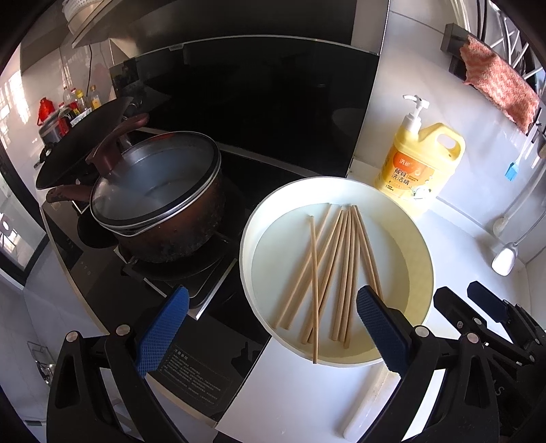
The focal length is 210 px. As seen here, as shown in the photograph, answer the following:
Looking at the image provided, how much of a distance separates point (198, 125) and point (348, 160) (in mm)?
401

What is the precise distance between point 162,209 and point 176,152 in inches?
5.68

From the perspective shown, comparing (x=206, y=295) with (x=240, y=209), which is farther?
(x=240, y=209)

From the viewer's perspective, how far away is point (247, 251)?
27.5 centimetres

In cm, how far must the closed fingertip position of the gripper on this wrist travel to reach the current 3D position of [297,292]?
16.1

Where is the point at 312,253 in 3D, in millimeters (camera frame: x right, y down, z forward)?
(59, 38, 313)

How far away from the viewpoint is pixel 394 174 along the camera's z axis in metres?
0.341

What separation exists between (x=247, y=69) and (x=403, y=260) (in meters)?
0.460

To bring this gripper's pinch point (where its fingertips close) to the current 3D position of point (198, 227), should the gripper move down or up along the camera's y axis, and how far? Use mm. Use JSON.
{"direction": "up", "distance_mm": 35}

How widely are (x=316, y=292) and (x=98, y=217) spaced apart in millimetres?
293

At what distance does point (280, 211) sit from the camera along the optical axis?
0.344 meters

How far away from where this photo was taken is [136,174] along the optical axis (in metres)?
0.268

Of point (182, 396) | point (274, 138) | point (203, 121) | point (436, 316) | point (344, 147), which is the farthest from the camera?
point (203, 121)

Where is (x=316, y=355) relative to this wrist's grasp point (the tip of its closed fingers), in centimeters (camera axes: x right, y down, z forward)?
(4.5, 9.6, 5.2)

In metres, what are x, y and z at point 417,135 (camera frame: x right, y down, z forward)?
(0.248, -0.159, 0.273)

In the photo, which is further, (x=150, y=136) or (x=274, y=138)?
(x=150, y=136)

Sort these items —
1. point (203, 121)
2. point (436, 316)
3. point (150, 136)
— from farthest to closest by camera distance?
point (150, 136) > point (203, 121) > point (436, 316)

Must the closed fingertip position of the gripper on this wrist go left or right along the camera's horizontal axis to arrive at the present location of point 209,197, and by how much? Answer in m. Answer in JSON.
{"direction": "left", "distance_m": 0.073}

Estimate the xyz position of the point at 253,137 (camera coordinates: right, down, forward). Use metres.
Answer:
(-0.046, -0.210, 0.452)

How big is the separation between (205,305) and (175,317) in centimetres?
21.9

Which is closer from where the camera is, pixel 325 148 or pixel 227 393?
pixel 227 393

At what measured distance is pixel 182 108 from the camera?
47.2 cm

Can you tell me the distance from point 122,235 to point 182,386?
0.220 m

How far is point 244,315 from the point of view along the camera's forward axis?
282 millimetres

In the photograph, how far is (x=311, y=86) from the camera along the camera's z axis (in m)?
0.302

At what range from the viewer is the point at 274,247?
1.044 feet

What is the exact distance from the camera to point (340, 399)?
0.671 ft
